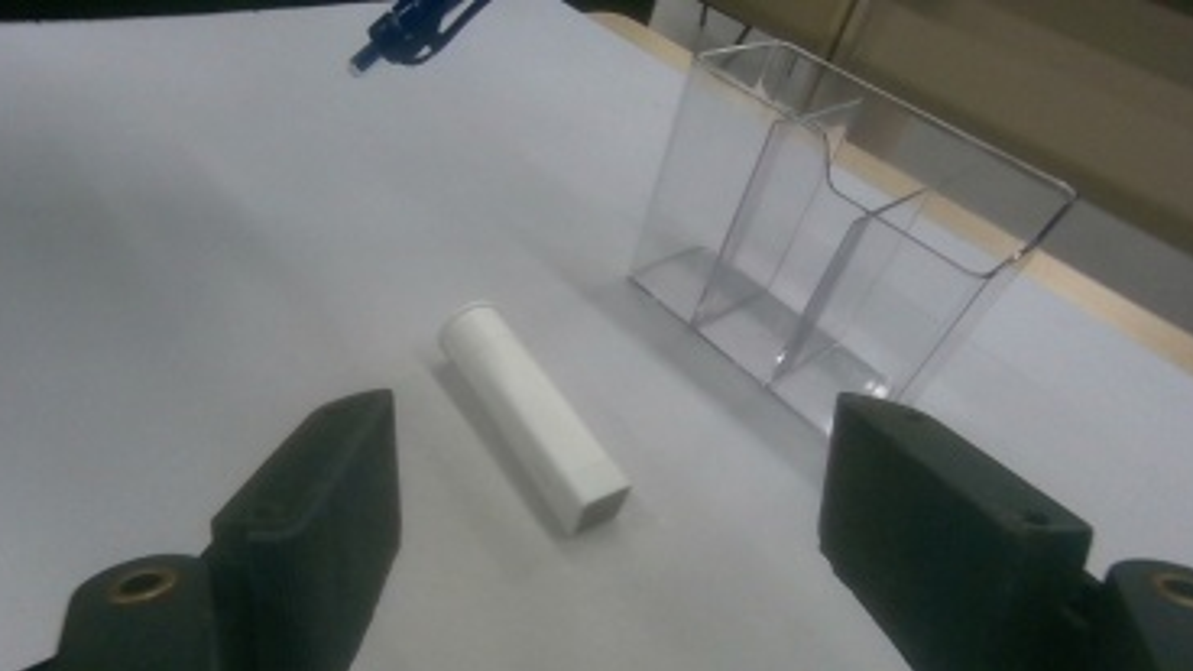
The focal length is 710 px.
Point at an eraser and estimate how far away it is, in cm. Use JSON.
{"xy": [575, 471], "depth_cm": 21.6}
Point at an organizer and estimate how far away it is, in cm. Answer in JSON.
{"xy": [847, 225], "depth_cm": 23.3}
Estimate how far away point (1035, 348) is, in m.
0.348
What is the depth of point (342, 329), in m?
0.270
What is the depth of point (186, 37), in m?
0.415
